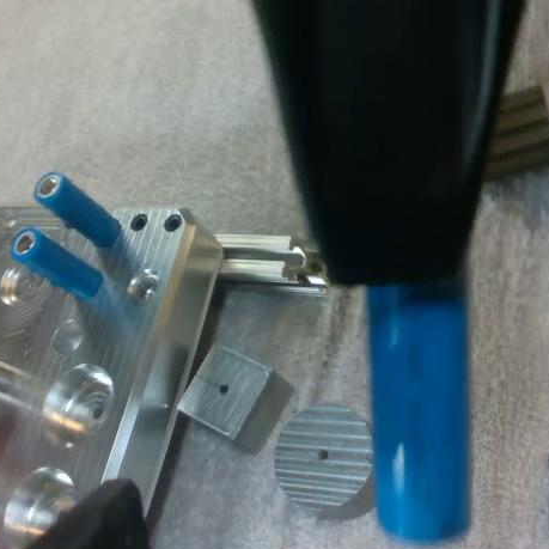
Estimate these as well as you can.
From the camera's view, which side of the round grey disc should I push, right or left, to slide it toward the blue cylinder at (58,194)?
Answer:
right
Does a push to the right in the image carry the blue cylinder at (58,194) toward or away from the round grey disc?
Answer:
toward
